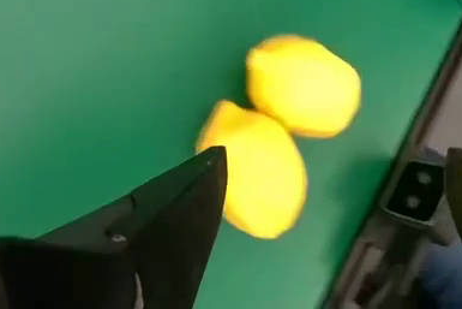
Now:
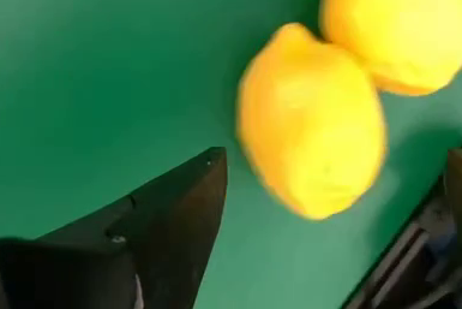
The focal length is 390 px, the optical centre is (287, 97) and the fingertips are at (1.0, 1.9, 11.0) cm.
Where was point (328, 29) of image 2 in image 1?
[252, 99]
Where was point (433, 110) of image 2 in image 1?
[362, 142]
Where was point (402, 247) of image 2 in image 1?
[356, 258]
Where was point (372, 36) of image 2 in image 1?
[278, 102]
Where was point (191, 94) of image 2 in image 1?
[159, 161]
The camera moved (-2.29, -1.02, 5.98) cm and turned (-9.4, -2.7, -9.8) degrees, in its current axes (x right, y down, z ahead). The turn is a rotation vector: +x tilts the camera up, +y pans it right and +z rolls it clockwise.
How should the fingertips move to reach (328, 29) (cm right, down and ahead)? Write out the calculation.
Match in image 1: (252, 99)
Lens distortion: small
With the camera's turn undone = (252, 99) rotated by (9.4, 2.7, 9.8) degrees = (276, 30)
Disparity in x = 276 - 328 = -52 px
Pixels from centre = 276 - 287 = -11 px
Depth = (focal length × move right - pixels from centre × move ahead) / disparity = (390 × (-2.29) - (-11) × 5.98) / (-52) = (-893.1 - (-65.78)) / (-52) = -827.32 / (-52) = 15.9 cm
Right of the camera = (x - centre x) × depth / focal length = (328 - 287) × 15.9 / 390 = 1.7 cm
Down from the camera = (y - centre y) × depth / focal length = (29 - 97) × 15.9 / 390 = -2.8 cm
From the fingertips = (right, down, depth) - fingertips = (1.7, -2.8, 15.9) - (1.0, 1.9, 11.0) = (0.7, -4.7, 4.9) cm
Between the fingers? no
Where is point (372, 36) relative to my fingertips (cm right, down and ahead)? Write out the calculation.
Match in image 1: (278, 102)
Lens distortion: small
With the camera's turn undone = (278, 102) rotated by (9.4, 2.7, 9.8) degrees = (301, 38)
Disparity in x = 301 - 372 = -71 px
Pixels from centre = 301 - 287 = 14 px
Depth = (focal length × move right - pixels from centre × move ahead) / disparity = (390 × (-2.29) - 14 × 5.98) / (-71) = (-893.1 - 83.72) / (-71) = -976.82 / (-71) = 13.8 cm
Right of the camera = (x - centre x) × depth / focal length = (372 - 287) × 13.8 / 390 = 3.0 cm
Down from the camera = (y - centre y) × depth / focal length = (36 - 97) × 13.8 / 390 = -2.2 cm
From the fingertips = (right, down, depth) - fingertips = (3.0, -2.2, 13.8) - (1.0, 1.9, 11.0) = (2.0, -4.1, 2.8) cm
Between the fingers? no
